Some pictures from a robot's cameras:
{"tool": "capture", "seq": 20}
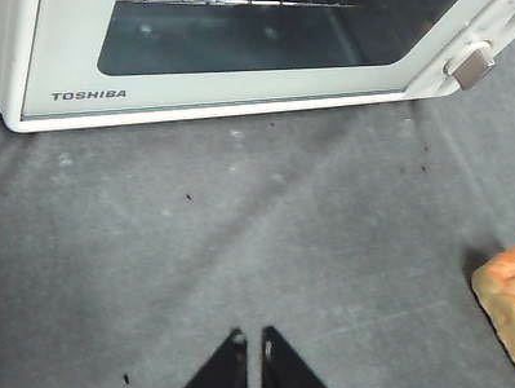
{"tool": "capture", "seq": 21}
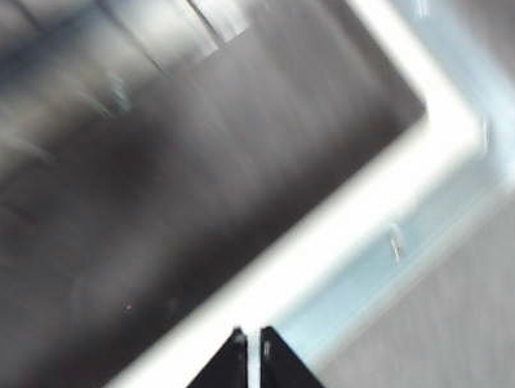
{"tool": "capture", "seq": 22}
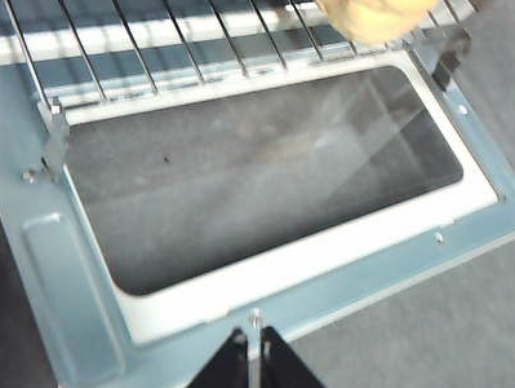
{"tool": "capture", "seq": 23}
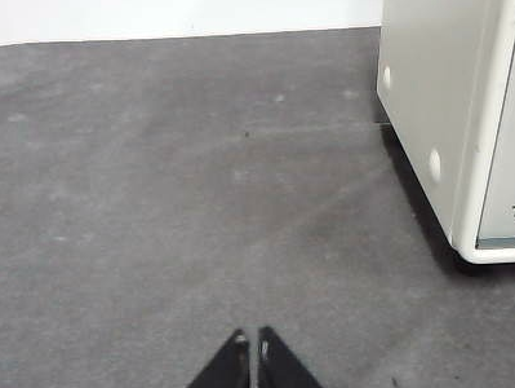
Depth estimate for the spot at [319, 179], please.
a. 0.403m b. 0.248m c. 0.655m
a.
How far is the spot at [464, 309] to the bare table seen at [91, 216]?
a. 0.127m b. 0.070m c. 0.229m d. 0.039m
c.
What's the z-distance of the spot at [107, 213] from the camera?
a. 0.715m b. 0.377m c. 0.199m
b.
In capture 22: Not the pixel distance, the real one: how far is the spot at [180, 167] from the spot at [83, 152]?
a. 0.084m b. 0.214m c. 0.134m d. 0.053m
d.
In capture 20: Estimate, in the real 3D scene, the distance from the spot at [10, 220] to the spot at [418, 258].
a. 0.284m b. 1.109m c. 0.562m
a.
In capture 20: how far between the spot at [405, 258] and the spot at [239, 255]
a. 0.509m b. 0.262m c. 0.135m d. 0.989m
c.
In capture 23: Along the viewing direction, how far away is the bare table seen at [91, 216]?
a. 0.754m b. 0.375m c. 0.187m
b.
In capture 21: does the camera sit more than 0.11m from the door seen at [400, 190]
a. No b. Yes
b.
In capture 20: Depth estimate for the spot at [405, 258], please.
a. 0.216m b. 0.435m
b.
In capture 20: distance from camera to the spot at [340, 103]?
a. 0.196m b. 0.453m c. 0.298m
b.
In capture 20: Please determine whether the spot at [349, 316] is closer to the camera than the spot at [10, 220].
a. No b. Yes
a.
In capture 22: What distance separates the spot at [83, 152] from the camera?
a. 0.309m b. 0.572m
a.
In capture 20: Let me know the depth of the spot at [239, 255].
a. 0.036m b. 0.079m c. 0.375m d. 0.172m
c.
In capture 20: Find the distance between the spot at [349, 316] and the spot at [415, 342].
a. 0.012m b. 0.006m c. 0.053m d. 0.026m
c.
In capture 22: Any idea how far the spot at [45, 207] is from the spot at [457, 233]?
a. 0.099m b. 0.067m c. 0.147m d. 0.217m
d.
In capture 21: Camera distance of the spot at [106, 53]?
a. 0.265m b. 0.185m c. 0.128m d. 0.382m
a.
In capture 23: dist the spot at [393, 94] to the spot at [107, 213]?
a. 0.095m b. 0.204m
b.
